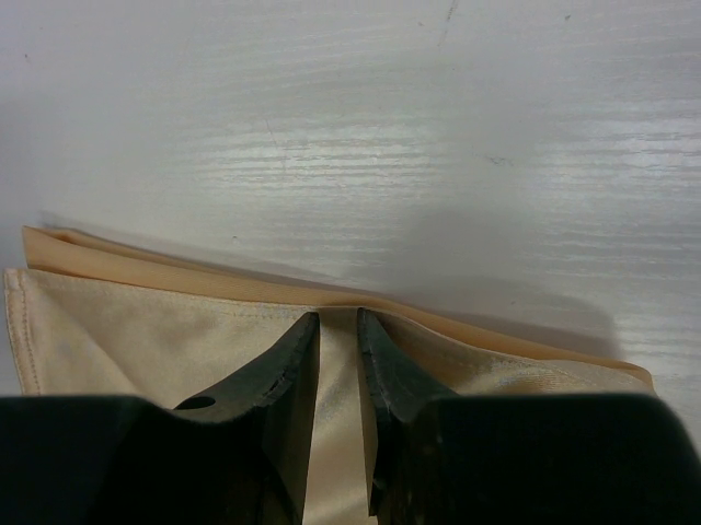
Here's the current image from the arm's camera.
| farther of pixel column 432, row 109 and pixel column 341, row 475 | Pixel column 341, row 475. |
| farther of pixel column 353, row 407 and pixel column 570, row 141 | Pixel column 353, row 407. |
| farther of pixel column 289, row 509 and pixel column 90, row 61 | Pixel column 90, row 61. |
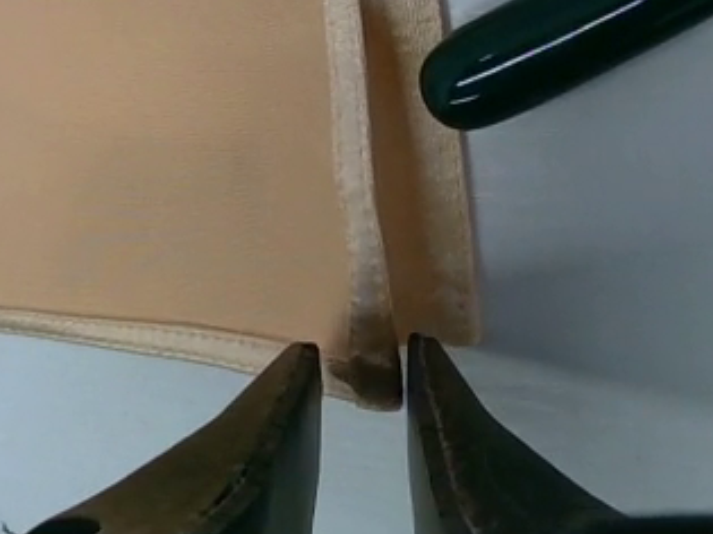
| farther of pixel column 150, row 397 and pixel column 582, row 204 | Pixel column 150, row 397. |
| farther of pixel column 578, row 184 and pixel column 112, row 293 | Pixel column 112, row 293. |
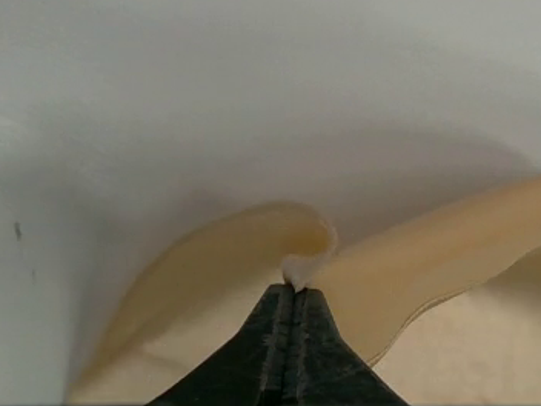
| farther of pixel column 59, row 17 and pixel column 414, row 400 | Pixel column 414, row 400. |
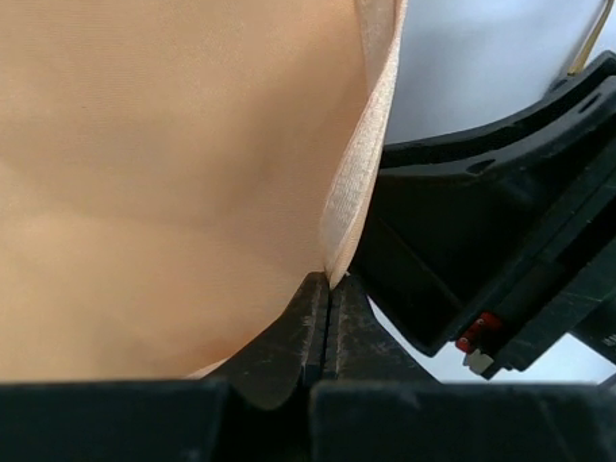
| farther of pixel column 145, row 41 and pixel column 316, row 61 | Pixel column 316, row 61. |
